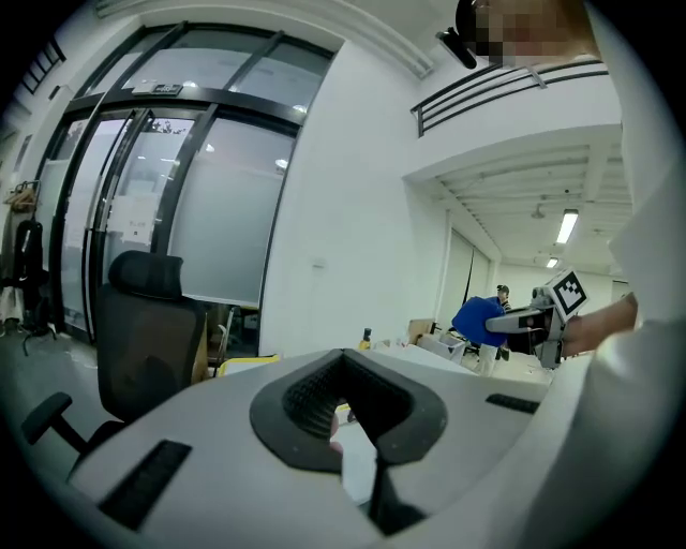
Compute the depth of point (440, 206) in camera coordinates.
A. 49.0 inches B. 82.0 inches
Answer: B
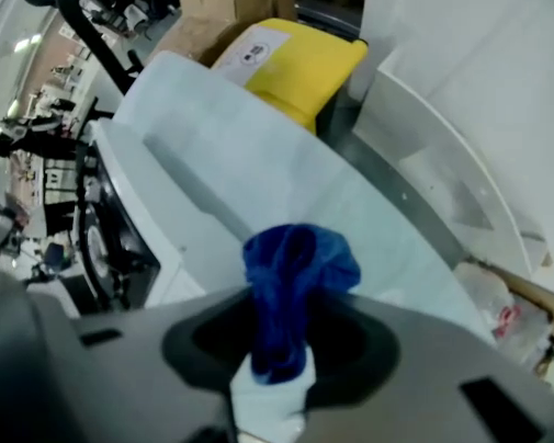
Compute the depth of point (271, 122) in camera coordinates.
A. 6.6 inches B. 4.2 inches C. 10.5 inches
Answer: A
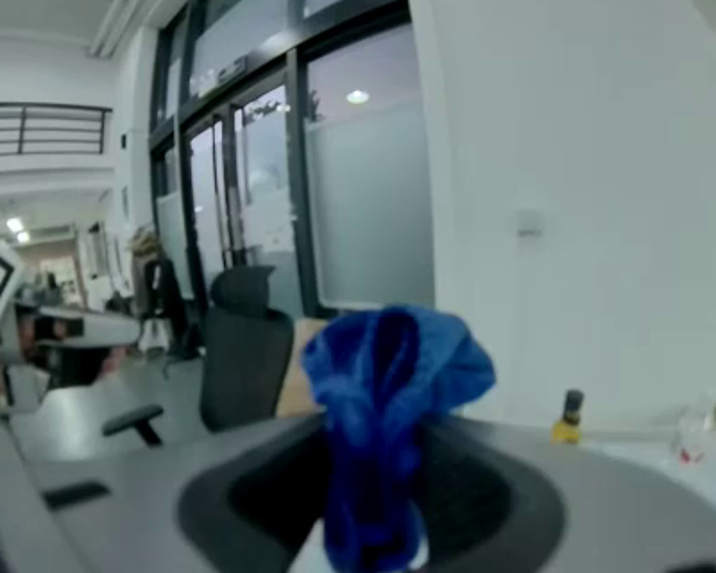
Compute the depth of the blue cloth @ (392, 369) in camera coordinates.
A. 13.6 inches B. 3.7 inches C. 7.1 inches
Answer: B
